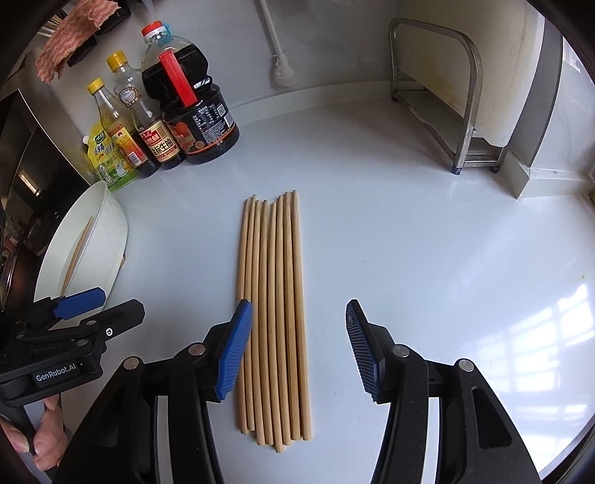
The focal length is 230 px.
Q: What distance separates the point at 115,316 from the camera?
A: Looks like 10.9 cm.
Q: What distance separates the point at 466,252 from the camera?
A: Looks like 17.1 cm.
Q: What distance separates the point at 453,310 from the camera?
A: Looks like 15.2 cm.
